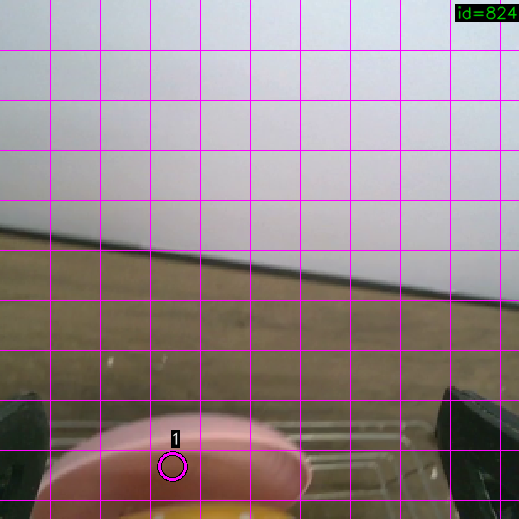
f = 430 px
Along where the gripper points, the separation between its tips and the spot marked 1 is one hundred forty-eight millimetres.
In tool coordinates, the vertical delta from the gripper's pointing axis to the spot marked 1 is one hundred ninety-six millimetres down.
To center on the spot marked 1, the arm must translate left.
